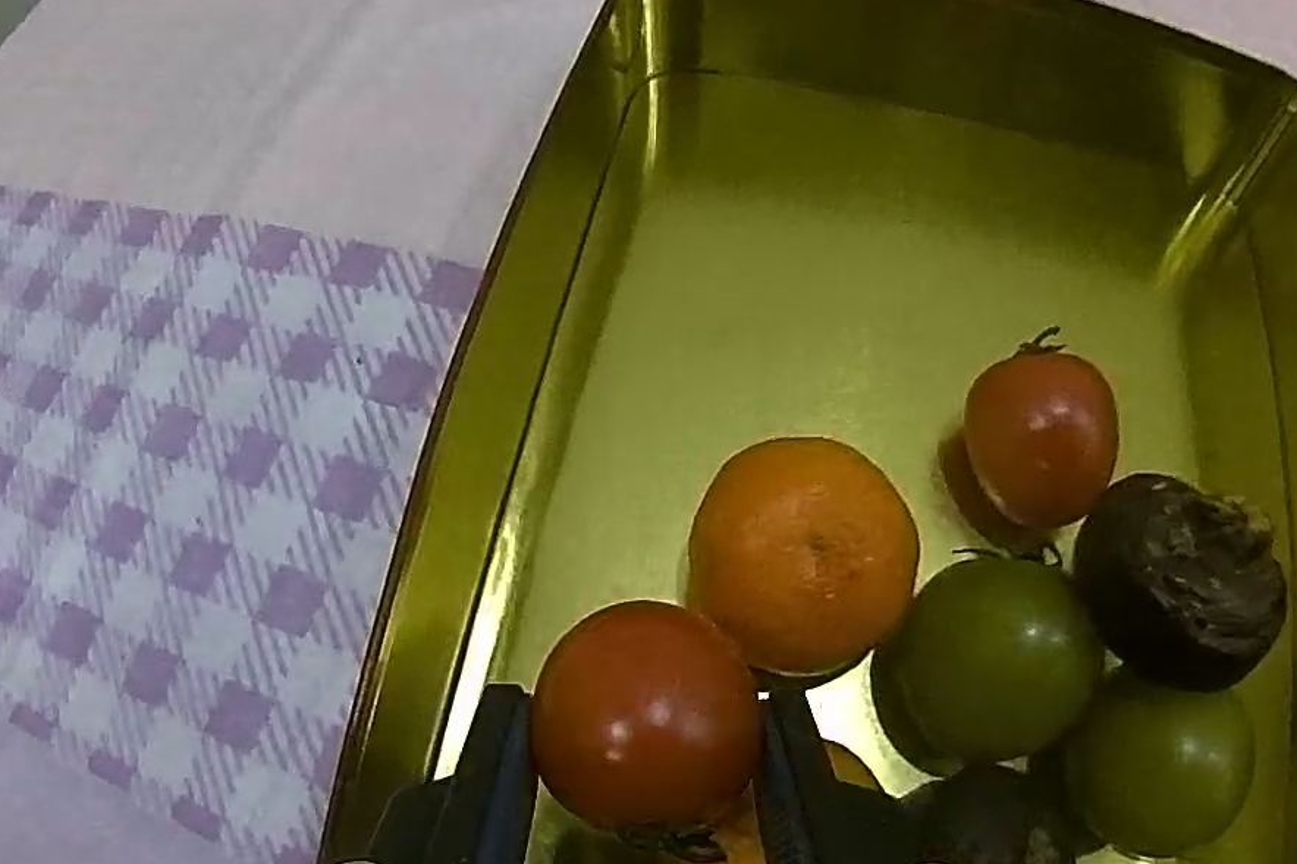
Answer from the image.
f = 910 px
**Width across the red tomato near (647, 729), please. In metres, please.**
0.028 metres.

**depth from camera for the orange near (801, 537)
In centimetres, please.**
14.7 centimetres.

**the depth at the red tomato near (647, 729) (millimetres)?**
105 millimetres.

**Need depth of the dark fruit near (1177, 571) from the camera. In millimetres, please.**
121 millimetres.

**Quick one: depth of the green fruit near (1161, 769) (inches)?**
5.0 inches.

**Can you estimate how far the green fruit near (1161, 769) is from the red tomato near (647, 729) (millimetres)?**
90 millimetres.

